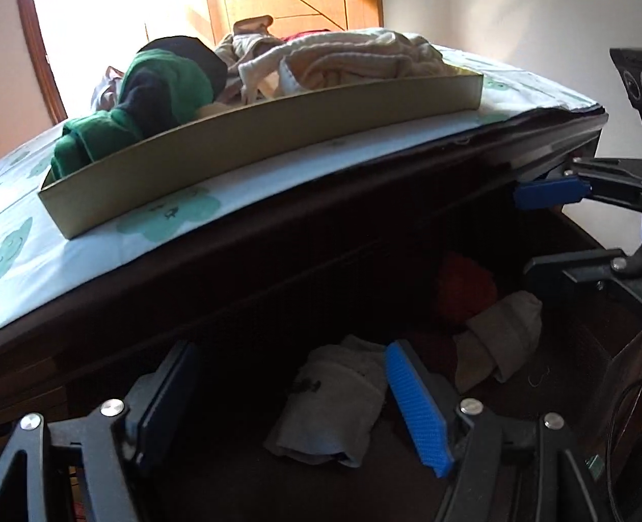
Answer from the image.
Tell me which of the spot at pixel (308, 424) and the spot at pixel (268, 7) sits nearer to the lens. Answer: The spot at pixel (308, 424)
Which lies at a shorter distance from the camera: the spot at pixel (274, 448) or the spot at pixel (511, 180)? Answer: The spot at pixel (274, 448)
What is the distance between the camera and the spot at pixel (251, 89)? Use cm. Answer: 15.2 cm
